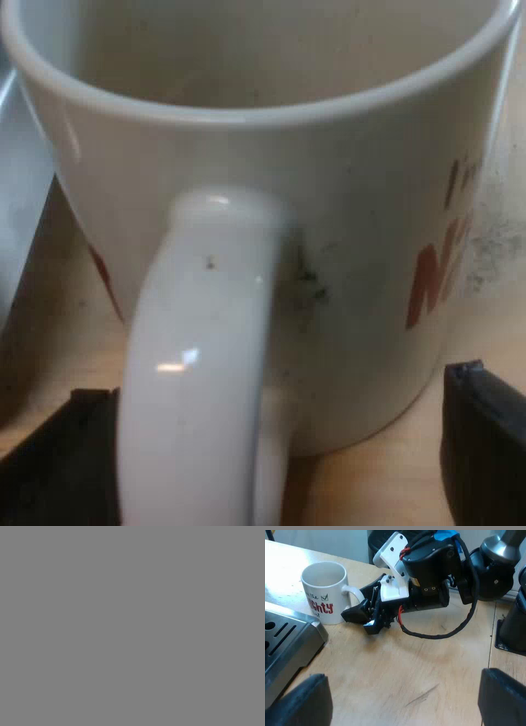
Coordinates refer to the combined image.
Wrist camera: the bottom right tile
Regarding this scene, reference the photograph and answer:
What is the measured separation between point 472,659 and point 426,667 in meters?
0.088

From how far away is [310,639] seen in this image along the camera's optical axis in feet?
1.341

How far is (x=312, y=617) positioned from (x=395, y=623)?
159 millimetres

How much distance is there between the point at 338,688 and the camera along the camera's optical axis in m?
0.399

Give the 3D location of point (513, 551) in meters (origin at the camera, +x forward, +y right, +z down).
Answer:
(0.318, 0.147, -0.106)

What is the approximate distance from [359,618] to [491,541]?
0.803 feet

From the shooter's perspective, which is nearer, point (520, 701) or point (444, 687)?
point (520, 701)

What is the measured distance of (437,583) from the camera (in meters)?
0.344

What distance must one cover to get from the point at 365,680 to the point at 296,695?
0.324m

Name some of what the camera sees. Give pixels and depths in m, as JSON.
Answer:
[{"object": "pale wooden table", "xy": [399, 673], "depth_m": 0.423}, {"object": "mug", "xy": [322, 591], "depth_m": 0.424}, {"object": "light wall", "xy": [346, 542], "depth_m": 1.364}, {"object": "espresso machine", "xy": [293, 644], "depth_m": 0.383}]

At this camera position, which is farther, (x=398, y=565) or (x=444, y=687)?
(x=444, y=687)

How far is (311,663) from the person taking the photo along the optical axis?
0.429m

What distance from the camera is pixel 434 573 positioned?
32.9 centimetres

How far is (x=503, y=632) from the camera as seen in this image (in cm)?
46.5

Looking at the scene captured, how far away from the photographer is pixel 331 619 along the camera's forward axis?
482mm

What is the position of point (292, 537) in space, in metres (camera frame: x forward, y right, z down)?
(1.499, -0.638, -0.584)

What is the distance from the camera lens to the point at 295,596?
54.2 centimetres
